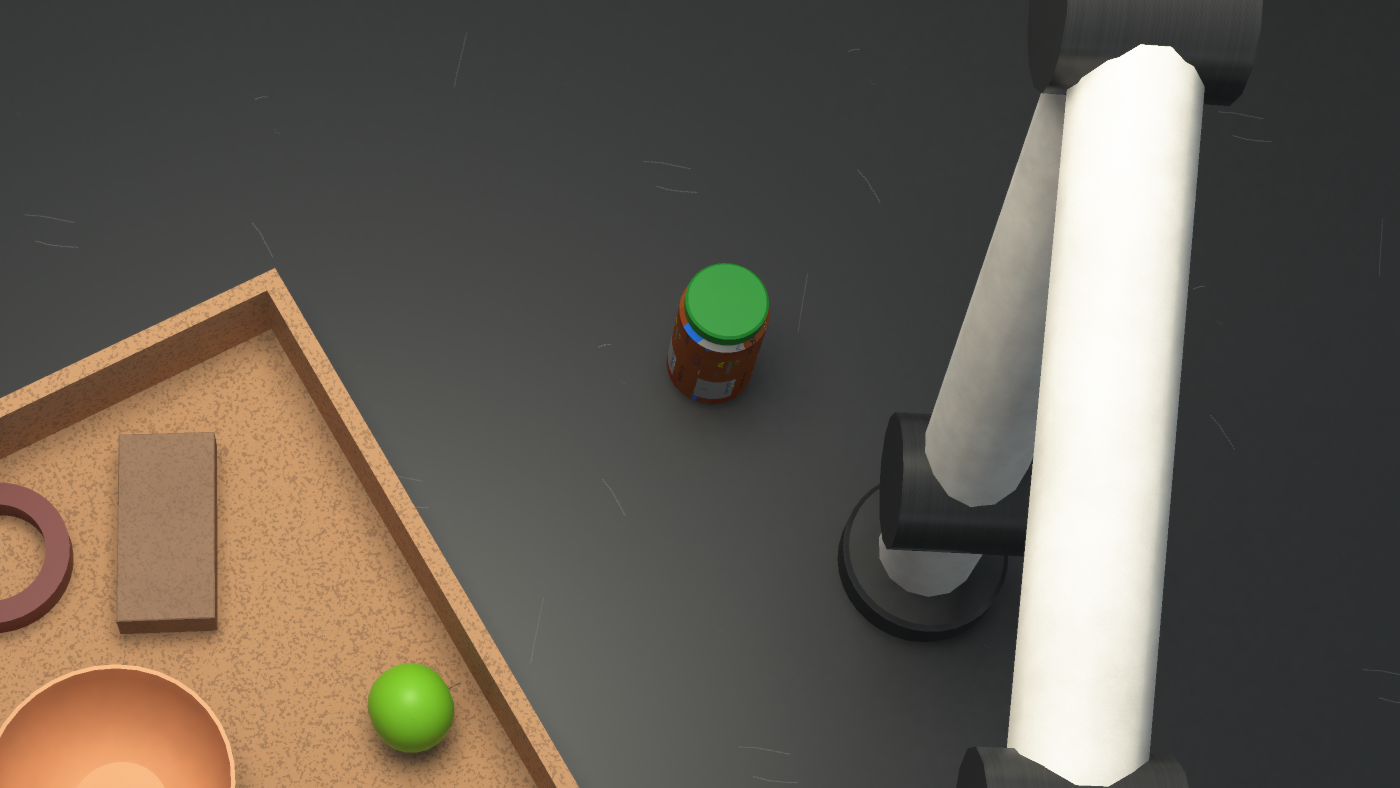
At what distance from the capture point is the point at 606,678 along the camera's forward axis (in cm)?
193.3

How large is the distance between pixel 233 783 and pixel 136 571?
195 millimetres

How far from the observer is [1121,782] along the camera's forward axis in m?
1.315

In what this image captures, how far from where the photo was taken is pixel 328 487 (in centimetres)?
196.5

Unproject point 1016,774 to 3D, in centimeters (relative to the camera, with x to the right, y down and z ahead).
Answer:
(16.3, 19.6, 131.1)

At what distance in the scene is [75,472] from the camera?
1.948 meters

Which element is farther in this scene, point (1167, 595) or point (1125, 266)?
point (1167, 595)

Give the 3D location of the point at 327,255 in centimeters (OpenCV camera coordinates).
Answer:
(-29.9, -11.1, 204.4)

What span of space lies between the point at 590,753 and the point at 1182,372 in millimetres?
585

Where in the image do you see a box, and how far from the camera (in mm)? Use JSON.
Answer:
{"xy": [167, 533], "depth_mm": 1904}

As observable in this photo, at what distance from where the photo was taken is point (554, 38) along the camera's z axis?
214.4 cm

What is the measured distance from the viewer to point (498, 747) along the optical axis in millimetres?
1900

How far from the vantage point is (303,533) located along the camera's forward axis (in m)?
1.949

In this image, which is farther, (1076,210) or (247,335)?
(247,335)

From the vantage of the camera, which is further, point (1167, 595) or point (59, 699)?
point (1167, 595)

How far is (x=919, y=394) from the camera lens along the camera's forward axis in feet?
6.736

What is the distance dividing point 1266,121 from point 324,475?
33.90 inches

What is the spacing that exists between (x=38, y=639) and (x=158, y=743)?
0.125 meters
